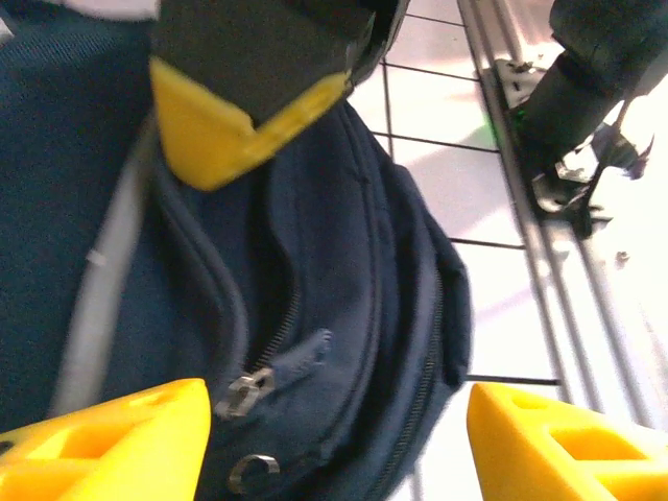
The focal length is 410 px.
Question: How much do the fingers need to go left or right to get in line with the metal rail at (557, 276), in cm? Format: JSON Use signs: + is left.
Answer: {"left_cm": -16.2}

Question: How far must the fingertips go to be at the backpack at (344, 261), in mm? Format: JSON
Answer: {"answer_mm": 85}

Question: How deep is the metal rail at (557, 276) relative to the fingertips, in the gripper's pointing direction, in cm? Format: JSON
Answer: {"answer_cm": 19.2}

